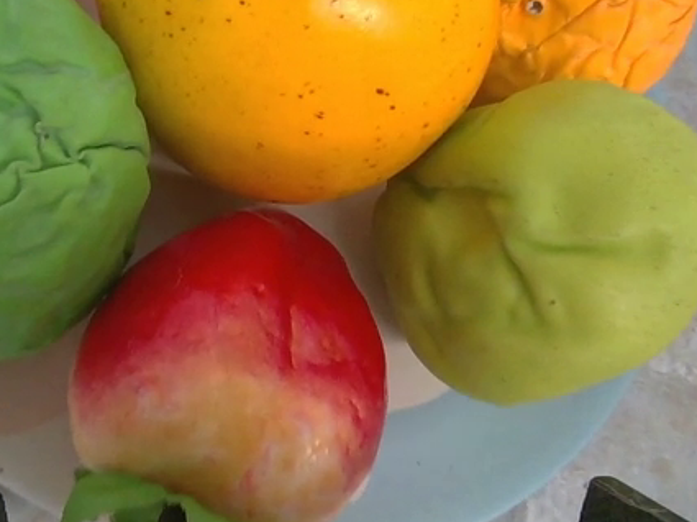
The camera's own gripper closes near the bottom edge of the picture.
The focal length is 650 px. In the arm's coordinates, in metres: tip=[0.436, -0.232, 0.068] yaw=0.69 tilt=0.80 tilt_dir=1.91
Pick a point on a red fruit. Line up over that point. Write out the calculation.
Red fruit: pixel (233, 373)
Spot straight below the gripper: (273, 510)
Error right in the picture ≈ -0.008 m
Error up in the picture ≈ 0.022 m
Picture right, in the arm's axes = (cos(yaw), sin(yaw)) = (cos(0.69), sin(0.69)) = (0.771, 0.637)
Picture up, in the arm's axes = (-sin(yaw), cos(yaw)) = (-0.637, 0.771)
Move = error right × picture right + error up × picture up = -0.008 × (0.771, 0.637) + 0.022 × (-0.637, 0.771) = (-0.020, 0.012) m
Goal = tip + move = (0.436, -0.232) + (-0.020, 0.012) = (0.416, -0.220) m
Length of the move = √((-0.020)² + 0.012²) = 0.023 m
Already lined up (within 0.02 m)? 0.023 ≥ 0.02, so no
